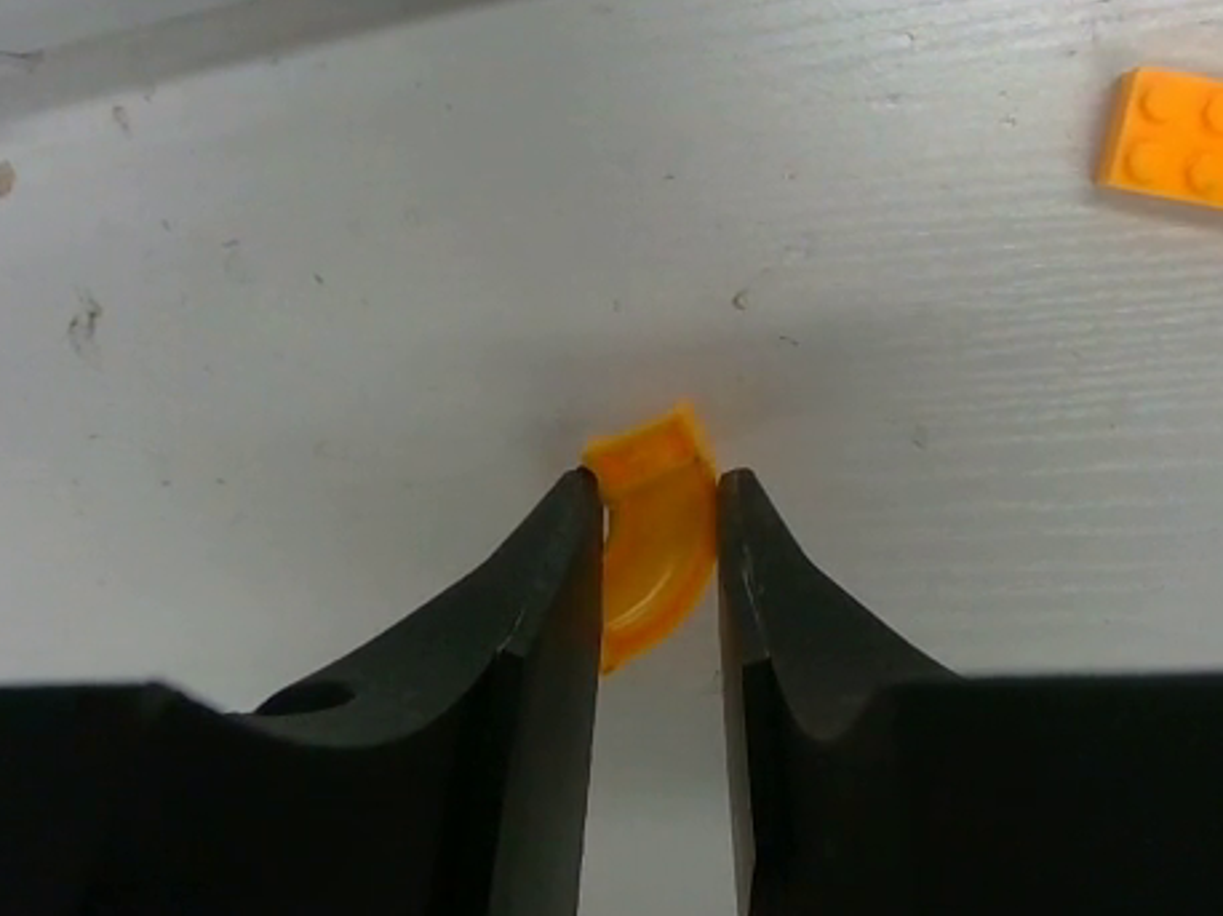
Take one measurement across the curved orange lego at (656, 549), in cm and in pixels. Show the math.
Real span: about 3.1 cm
Edges: (644, 423), (665, 636)
Apparent span = sqrt((665 - 644)^2 + (636 - 423)^2) = 214 px
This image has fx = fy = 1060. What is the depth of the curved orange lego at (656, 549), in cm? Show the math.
Depth = focal length * real span / apparent span = 1060 * 3.1 / 214 = 15.4 cm
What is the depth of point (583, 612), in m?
0.104
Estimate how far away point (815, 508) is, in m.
0.160
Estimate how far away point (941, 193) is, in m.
0.150
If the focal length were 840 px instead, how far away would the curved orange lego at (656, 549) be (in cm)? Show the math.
Depth = focal length * real span / apparent span = 840 * 3.1 / 214 = 12.2 cm
